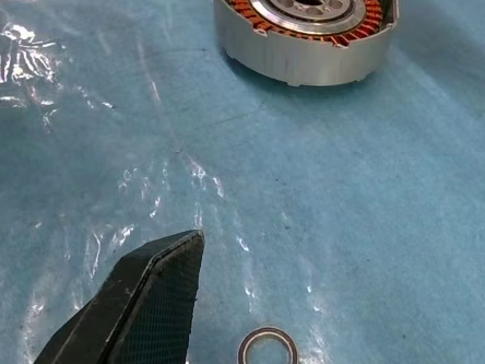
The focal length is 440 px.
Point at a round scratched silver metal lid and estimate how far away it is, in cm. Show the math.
Pixel: (305, 1)
Endpoints: (249, 1), (363, 1)
Size in pixels = 363 - 249 = 114 px
Real size: about 5.8 cm
Distance = focal length * real size / size in pixels = 440 * 5.8 / 114 = 22.4 cm
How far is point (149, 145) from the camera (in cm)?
17.8
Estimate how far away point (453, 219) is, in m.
0.185
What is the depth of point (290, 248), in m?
0.165
